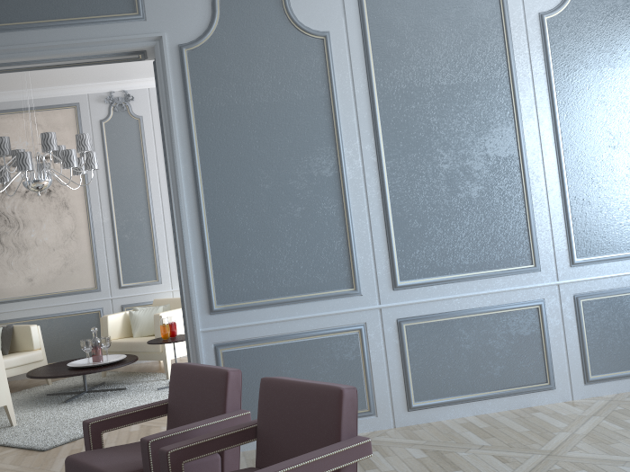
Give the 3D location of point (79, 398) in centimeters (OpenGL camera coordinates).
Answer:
(-183, -127, -617)

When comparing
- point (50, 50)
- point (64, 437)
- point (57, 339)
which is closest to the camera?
point (50, 50)

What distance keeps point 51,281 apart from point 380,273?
431 cm

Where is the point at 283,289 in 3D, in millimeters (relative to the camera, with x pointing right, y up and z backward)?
(-172, -283, -4276)

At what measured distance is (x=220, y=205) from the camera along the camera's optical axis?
4221mm

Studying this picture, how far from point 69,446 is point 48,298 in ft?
10.1

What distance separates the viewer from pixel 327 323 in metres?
4.32

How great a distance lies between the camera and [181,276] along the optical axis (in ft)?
13.8

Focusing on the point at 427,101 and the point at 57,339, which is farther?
the point at 57,339

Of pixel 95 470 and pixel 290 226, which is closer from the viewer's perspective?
pixel 95 470

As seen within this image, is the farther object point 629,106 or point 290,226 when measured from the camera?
point 629,106

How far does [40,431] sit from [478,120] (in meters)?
3.38

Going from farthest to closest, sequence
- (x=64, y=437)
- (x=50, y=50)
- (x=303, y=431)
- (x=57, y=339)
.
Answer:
(x=57, y=339) > (x=64, y=437) > (x=50, y=50) > (x=303, y=431)

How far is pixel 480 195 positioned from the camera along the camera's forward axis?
4.47 meters

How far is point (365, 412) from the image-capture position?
14.3 feet

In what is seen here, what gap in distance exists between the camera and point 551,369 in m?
4.52

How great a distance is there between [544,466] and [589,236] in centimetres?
156

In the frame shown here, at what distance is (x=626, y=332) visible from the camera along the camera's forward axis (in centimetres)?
462

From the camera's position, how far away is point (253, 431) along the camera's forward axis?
9.40 ft

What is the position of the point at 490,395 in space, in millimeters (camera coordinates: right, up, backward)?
(958, -873, -4461)

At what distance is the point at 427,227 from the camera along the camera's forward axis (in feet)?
14.5

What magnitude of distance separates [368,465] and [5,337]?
4.35 m

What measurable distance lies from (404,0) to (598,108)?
127 centimetres
